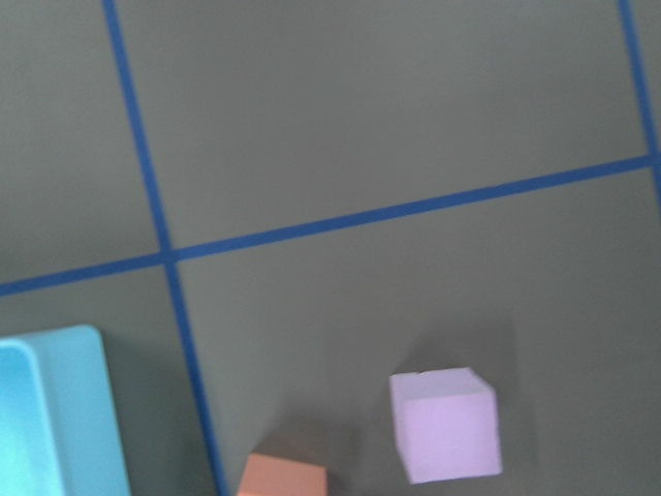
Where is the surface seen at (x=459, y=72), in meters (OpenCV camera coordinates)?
(0.101, -0.139, 0.376)

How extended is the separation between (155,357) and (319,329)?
13.3cm

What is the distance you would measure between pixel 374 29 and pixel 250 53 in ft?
0.323

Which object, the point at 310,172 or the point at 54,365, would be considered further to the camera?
the point at 310,172

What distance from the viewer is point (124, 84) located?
1.228ft

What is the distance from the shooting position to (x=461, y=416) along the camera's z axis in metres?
0.315

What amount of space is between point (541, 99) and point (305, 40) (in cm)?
19.2

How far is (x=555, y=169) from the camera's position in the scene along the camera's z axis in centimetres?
38.1

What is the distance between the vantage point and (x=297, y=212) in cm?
37.9

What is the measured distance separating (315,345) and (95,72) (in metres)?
0.275

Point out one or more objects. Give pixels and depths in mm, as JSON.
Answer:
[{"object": "pink cube", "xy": [446, 424], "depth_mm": 315}]

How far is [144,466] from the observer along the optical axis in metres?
0.386

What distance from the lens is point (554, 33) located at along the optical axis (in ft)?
1.236

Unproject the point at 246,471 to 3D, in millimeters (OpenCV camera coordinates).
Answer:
(-66, 174, 375)

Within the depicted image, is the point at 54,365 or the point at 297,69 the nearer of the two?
the point at 54,365

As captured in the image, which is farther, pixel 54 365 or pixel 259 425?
pixel 259 425

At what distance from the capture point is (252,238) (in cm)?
38.1

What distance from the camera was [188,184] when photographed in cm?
37.7
